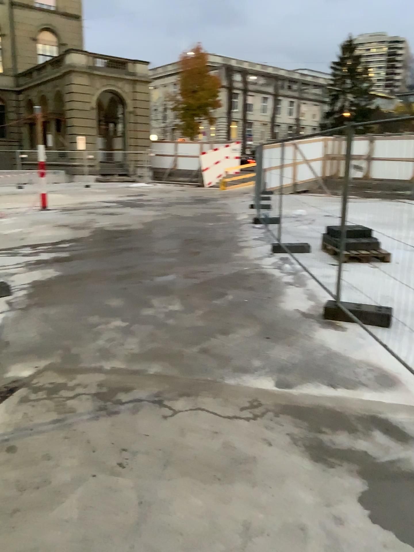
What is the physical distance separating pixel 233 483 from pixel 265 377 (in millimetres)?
1326

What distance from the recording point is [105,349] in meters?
4.11

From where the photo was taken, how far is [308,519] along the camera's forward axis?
2.10 meters

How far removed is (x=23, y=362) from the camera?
12.7ft

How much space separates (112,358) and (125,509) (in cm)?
189

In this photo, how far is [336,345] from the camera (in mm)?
4230

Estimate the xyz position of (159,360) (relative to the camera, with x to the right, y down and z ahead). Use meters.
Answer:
(-0.40, 0.77, 3.89)

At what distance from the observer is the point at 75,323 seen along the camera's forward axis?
4734 mm

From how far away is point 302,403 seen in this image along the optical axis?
3195mm

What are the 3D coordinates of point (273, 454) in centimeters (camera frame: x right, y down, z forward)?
(38, 104, 258)

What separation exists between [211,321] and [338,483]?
2.60 metres

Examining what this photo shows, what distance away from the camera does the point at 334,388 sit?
343 cm

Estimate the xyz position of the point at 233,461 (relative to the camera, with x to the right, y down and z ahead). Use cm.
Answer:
(15, 105, 251)

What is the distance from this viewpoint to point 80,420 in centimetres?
290

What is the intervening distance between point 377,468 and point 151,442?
1268mm

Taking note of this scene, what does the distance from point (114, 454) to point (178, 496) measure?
1.61 ft

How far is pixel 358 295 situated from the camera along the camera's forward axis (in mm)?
4871
